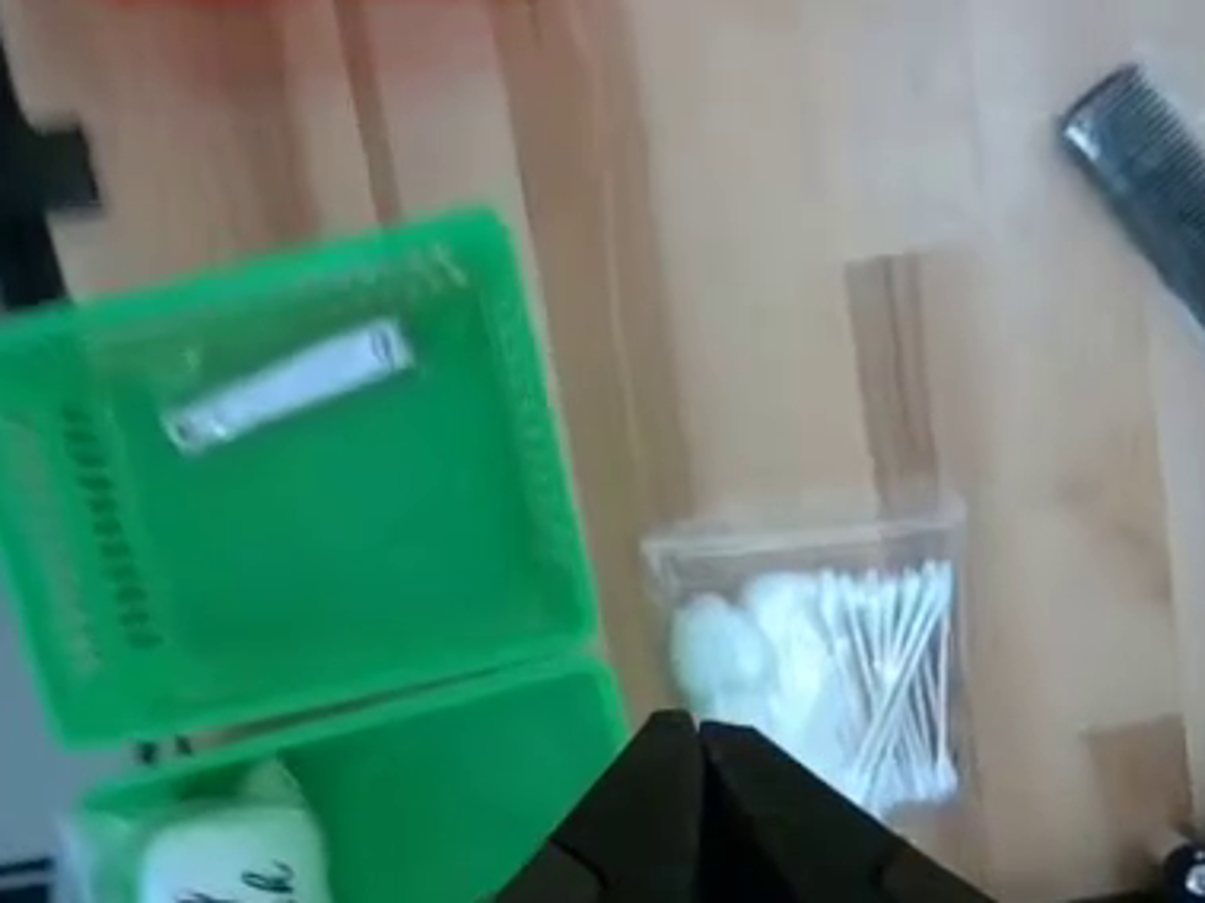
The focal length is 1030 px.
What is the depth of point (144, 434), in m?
0.317
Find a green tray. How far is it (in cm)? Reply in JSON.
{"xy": [319, 567], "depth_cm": 32.5}
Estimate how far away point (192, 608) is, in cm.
32.8
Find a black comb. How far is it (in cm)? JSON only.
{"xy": [1181, 211], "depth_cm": 29.9}
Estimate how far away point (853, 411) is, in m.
0.313
